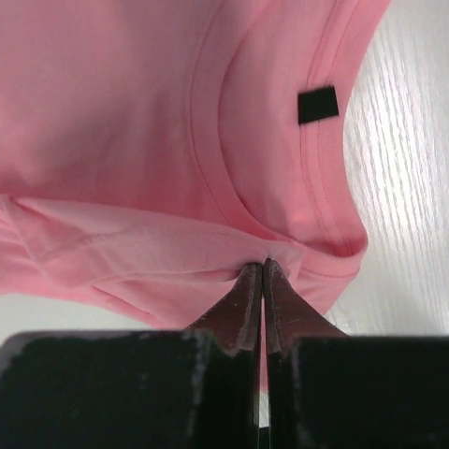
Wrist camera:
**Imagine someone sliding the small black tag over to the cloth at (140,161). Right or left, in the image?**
left

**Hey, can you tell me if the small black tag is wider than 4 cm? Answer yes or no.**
No

